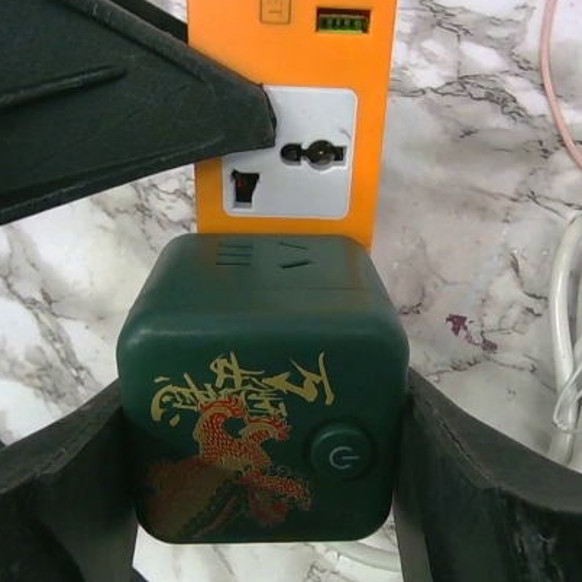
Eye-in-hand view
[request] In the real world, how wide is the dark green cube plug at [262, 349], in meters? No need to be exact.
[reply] 0.05 m
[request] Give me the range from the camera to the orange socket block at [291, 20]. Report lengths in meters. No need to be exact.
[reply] 0.13 m
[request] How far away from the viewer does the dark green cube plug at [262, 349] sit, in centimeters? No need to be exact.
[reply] 10 cm
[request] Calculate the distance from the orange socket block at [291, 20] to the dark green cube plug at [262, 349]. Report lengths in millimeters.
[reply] 79 mm
